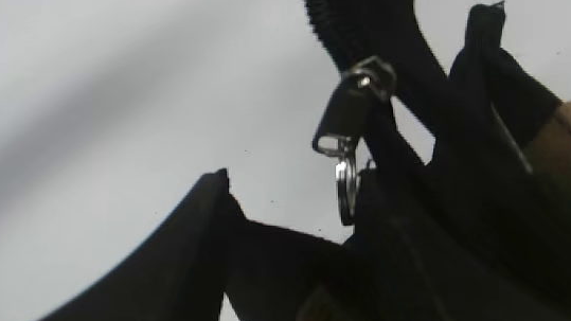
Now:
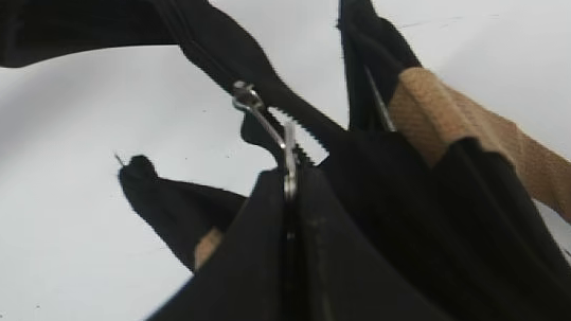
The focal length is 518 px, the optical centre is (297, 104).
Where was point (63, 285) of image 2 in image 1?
out of view
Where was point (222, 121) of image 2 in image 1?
[269, 155]
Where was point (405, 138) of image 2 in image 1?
[554, 185]
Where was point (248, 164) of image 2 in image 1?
[298, 204]
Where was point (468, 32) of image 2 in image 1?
[539, 67]
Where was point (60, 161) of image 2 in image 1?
[91, 194]
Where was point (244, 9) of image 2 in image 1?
[292, 37]
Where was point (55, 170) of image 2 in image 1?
[85, 203]
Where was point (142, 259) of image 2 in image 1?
hidden
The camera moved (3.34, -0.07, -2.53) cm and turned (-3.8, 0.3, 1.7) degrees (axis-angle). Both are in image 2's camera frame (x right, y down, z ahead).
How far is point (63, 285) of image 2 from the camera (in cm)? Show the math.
In image 1: out of view, so can't triangulate
Estimated depth: about 34.6 cm
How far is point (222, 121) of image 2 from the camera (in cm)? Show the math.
In image 1: (269, 155)
Lens distortion: small
Without the rotation = (269, 155) rotated by (3.8, -0.3, -1.7) degrees = (267, 121)
Parallax in x = 267 - 222 = 45 px
Pixels from centre = 267 - 297 = -30 px
Depth = (focal length * move right - pixels from centre * move ahead) / parallax = (518 * 3.34 - (-30) * (-2.53)) / 45 = (1730.12 - 75.9) / 45 = 1654.22 / 45 = 36.8 cm
